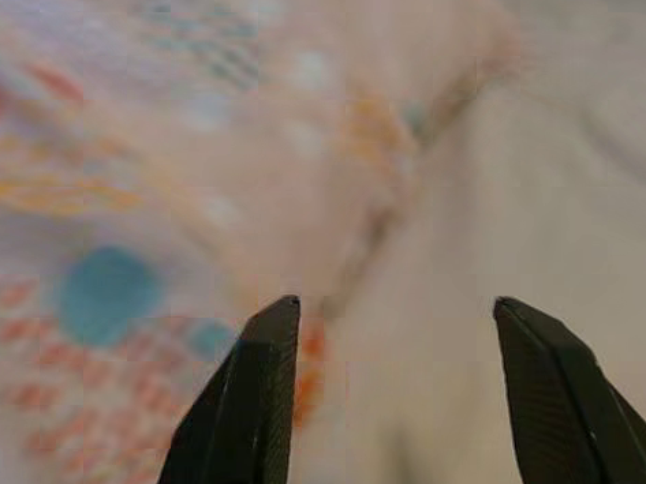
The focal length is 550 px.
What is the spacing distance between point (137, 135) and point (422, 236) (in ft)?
0.511

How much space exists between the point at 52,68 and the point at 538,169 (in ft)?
0.838

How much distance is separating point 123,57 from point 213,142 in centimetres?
4.7

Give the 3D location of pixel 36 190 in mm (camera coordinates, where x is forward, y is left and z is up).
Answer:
(171, 87, 16)

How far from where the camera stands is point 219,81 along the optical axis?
222 millimetres

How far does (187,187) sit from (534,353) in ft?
0.448

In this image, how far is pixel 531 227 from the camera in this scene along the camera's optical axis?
0.934 ft

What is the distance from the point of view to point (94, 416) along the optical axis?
0.149 metres

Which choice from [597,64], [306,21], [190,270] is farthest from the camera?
[597,64]

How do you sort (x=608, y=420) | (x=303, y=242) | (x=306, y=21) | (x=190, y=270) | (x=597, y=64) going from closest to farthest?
(x=608, y=420) → (x=190, y=270) → (x=303, y=242) → (x=306, y=21) → (x=597, y=64)

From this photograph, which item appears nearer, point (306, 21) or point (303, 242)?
point (303, 242)

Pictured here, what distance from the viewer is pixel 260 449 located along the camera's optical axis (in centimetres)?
7.3

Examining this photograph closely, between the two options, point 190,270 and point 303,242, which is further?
point 303,242

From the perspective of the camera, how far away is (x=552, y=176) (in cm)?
31.6

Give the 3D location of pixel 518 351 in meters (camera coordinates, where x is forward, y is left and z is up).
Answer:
(0.097, -0.035, -0.019)

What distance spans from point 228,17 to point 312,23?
42 millimetres

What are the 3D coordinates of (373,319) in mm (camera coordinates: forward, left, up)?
(251, -23, -36)

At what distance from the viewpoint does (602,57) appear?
0.417 meters

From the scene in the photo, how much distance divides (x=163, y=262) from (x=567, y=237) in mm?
200

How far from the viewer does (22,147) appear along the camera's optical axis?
178 millimetres

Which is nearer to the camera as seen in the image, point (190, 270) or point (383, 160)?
point (190, 270)

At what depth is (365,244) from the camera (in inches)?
10.67

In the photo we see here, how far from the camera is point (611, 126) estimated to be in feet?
1.131
